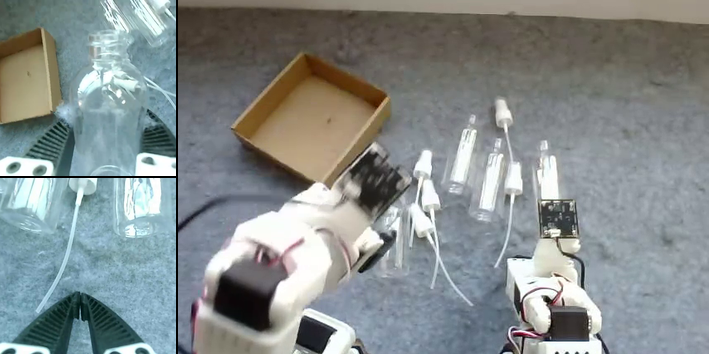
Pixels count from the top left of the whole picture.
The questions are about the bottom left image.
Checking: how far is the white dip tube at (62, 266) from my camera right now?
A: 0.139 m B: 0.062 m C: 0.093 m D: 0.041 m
A
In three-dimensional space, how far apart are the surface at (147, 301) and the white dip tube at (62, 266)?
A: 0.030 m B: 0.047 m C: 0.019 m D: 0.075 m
D
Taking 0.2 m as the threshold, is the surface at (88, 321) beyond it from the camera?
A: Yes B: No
B
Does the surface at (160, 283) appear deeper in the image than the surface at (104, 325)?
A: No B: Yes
B
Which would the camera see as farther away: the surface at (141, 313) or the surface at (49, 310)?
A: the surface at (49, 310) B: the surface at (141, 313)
B
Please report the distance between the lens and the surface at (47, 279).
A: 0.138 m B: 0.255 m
A
